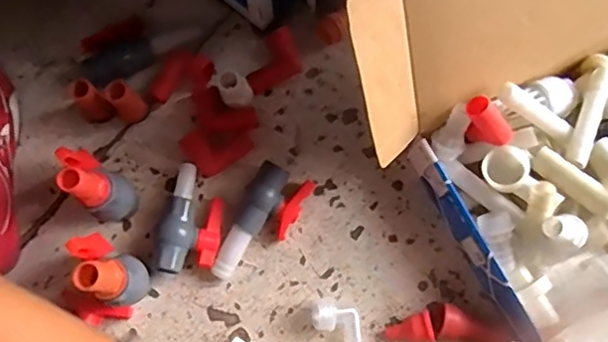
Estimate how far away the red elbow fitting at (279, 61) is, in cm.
70.7
